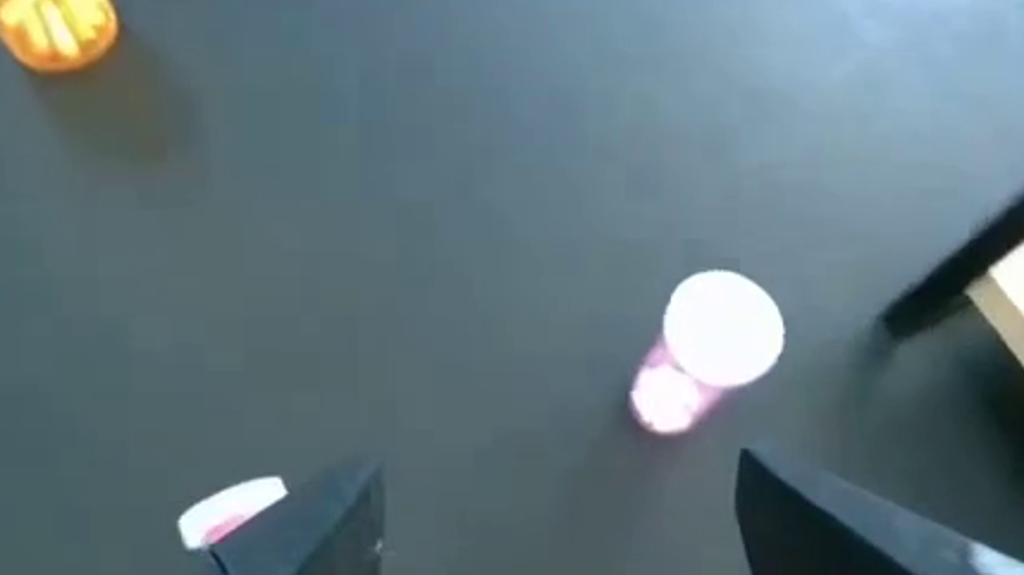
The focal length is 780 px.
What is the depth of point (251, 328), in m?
0.242
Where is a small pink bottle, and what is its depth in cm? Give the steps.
Location: (714, 351)
Edges: (662, 336), (752, 381)
Size in the image = √((752 - 662)² + (381 - 336)²) = 101 px
Actual size ≈ 2.3 cm
Depth = focal length × actual size / size in the image = 780 × 2.3 / 101 = 17.8 cm
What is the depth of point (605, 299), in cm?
25.1
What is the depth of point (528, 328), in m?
0.246
